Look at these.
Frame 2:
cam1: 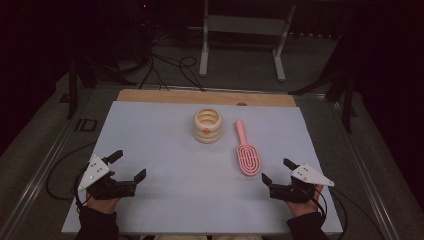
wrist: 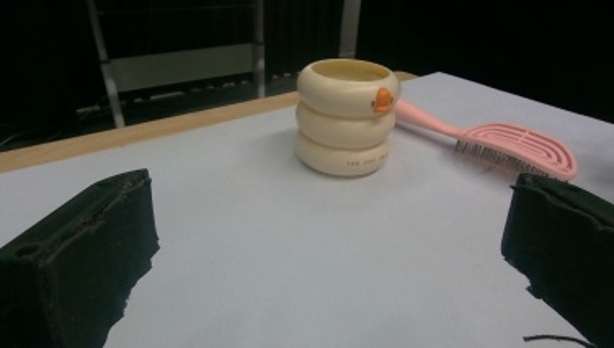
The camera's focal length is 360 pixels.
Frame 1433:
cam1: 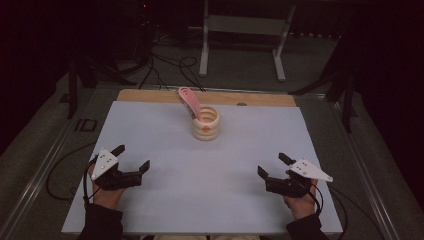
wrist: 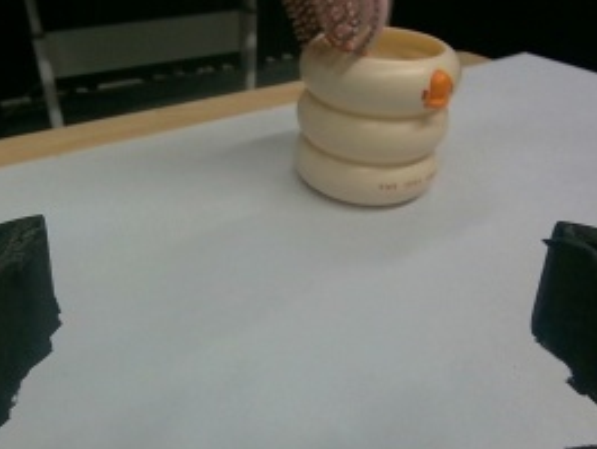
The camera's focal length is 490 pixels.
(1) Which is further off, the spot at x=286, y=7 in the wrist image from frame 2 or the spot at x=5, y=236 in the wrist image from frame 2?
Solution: spot at x=286, y=7 in the wrist image from frame 2
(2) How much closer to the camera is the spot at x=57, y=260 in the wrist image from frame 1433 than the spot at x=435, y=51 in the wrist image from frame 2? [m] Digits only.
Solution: 0.912
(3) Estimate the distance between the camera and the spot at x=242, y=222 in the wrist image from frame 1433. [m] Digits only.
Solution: 0.318
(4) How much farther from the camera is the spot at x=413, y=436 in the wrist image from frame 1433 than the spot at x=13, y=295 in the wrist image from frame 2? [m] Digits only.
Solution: 0.152
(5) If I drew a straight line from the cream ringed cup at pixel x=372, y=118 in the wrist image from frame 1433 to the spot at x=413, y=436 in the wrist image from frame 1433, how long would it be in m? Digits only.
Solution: 0.180
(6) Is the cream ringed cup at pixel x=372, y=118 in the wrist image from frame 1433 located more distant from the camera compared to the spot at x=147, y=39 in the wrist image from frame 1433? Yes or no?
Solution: No
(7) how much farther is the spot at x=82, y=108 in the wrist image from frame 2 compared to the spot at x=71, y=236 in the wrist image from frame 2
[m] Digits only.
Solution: 1.690
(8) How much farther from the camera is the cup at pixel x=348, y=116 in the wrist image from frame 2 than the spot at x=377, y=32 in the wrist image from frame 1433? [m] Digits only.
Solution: 0.053
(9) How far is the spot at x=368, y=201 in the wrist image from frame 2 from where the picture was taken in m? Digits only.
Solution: 0.333
